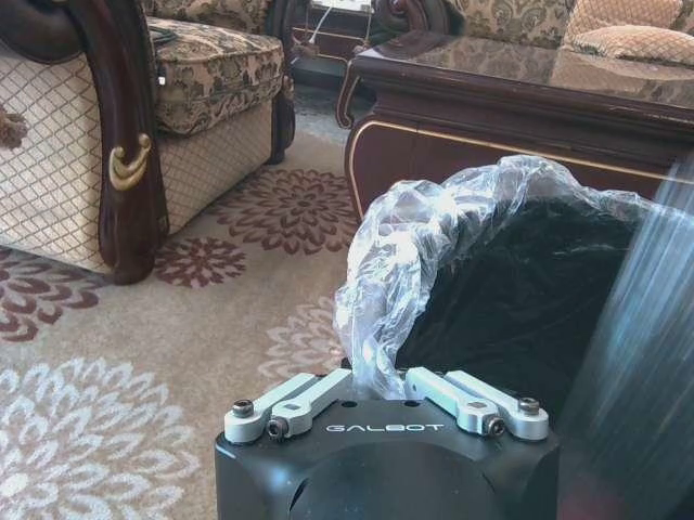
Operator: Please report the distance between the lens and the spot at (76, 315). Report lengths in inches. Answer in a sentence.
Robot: Along the camera's viewing axis, the spot at (76, 315) is 32.6 inches out.
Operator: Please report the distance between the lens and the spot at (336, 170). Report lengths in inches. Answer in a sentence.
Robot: Along the camera's viewing axis, the spot at (336, 170) is 63.4 inches out.
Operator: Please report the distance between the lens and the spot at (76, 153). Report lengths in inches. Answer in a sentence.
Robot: Along the camera's viewing axis, the spot at (76, 153) is 29.5 inches out.
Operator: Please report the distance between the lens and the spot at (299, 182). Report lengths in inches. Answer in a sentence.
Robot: Along the camera's viewing axis, the spot at (299, 182) is 58.0 inches out.
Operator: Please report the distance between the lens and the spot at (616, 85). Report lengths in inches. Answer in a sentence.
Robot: Along the camera's viewing axis, the spot at (616, 85) is 29.1 inches out.
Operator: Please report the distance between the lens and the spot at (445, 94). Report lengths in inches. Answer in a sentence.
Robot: Along the camera's viewing axis, the spot at (445, 94) is 26.1 inches out.
